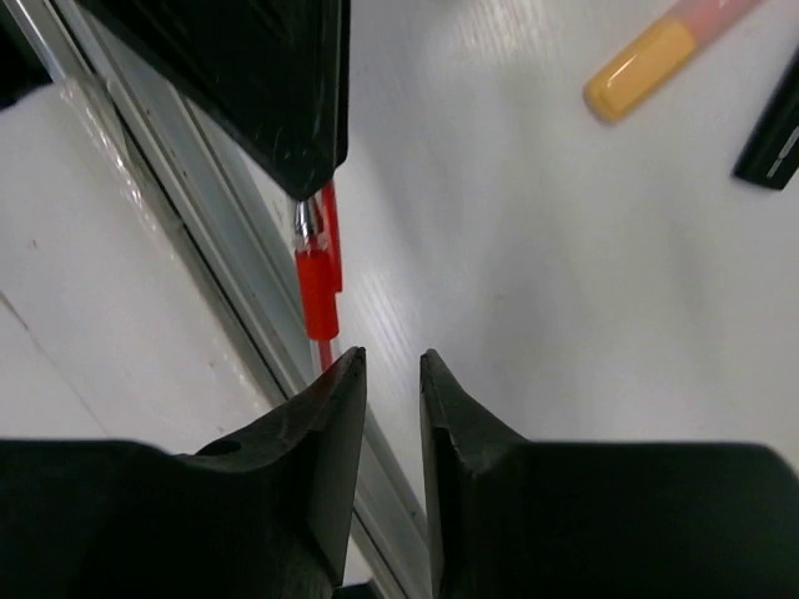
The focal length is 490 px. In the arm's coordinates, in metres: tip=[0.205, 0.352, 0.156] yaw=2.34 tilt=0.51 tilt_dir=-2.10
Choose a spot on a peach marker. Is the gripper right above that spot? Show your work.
Peach marker: at (644, 65)
Where the gripper would land: (439, 238)
Error right in the picture ~ 0.091 m
Error up in the picture ~ 0.088 m
Picture right, in the arm's axes = (cos(yaw), sin(yaw)) = (cos(2.34), sin(2.34)) = (-0.696, 0.718)
Picture up, in the arm's axes = (-sin(yaw), cos(yaw)) = (-0.718, -0.696)
Move = error right * picture right + error up * picture up = 0.091 * (-0.696, 0.718) + 0.088 * (-0.718, -0.696) = (-0.127, 0.004) m
Target = tip + move = (0.205, 0.352) + (-0.127, 0.004) = (0.078, 0.356) m
Distance to move = sqrt((-0.127)**2 + 0.004**2) = 0.127 m
Lined up (within 0.02 m)? 0.127 >= 0.02, so no
